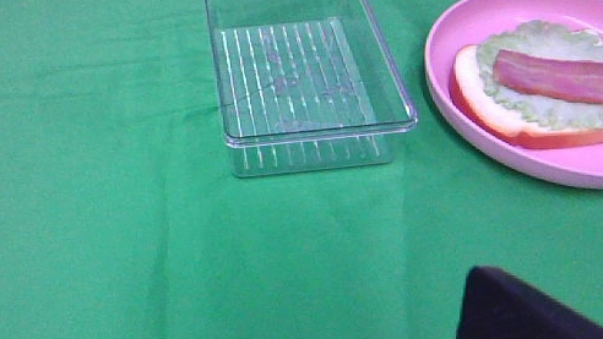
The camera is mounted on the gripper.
Left/right offset of the empty tray @ (x=305, y=71) with respect to the end effector? (in inches) Roughly is fine. -> right by 3 inches
Distance from the jaw tips to the empty tray @ (x=305, y=71) along the approach axis? (in inches) Roughly is fine. -> 16 inches
